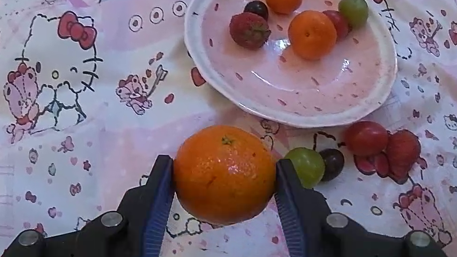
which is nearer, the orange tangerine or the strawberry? It's the orange tangerine.
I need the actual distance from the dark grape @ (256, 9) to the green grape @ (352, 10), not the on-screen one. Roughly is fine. About 4 inches apart.
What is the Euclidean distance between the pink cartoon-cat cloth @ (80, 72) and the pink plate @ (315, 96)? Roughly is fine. Roughly 8 inches in a straight line.
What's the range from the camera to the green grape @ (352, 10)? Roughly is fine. It's about 10 inches away.
